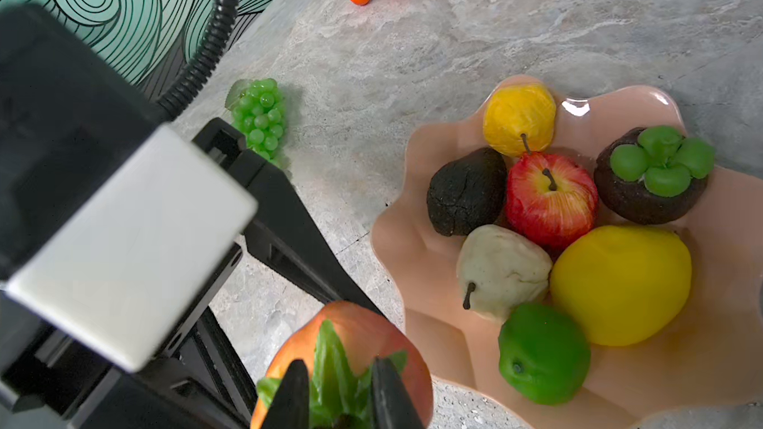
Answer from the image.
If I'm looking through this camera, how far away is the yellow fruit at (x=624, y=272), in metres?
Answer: Its depth is about 0.228 metres.
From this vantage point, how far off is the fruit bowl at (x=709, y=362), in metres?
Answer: It's roughly 0.210 metres from the lens.
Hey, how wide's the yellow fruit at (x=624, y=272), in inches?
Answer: I'd say 3.2 inches.
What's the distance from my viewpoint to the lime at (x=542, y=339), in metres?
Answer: About 0.219 metres.
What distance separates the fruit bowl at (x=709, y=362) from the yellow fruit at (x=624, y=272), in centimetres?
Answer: ~5.8 centimetres
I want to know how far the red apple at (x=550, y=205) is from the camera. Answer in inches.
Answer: Roughly 10.5 inches from the viewpoint.
